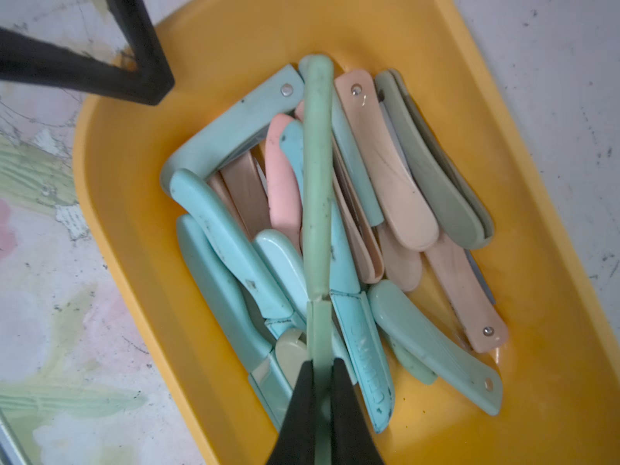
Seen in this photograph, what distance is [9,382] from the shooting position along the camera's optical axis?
0.651 feet

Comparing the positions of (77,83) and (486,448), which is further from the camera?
(486,448)

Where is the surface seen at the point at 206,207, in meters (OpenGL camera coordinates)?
(-0.051, 0.012, -0.131)

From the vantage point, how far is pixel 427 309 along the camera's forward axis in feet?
0.52

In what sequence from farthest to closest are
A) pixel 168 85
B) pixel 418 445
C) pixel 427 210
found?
pixel 418 445, pixel 427 210, pixel 168 85

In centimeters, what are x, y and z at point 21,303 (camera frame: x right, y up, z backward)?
(-20.6, -4.7, -19.4)

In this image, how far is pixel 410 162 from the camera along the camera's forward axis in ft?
0.45

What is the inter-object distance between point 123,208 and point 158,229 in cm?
1.8

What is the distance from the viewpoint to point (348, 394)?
76mm

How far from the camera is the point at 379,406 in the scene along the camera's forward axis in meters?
0.14

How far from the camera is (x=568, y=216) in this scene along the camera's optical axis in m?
0.15

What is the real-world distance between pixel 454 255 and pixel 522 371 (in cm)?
7.2

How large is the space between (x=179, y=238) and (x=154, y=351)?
5.2cm

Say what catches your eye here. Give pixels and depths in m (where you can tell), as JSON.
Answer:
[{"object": "pale green knife", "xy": [317, 181]}, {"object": "yellow box", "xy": [533, 282], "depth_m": 0.111}]

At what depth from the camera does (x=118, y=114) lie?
11.5cm

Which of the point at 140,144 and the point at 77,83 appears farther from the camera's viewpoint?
the point at 140,144

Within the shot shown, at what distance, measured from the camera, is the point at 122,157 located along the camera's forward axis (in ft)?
0.41

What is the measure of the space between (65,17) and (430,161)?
0.25m
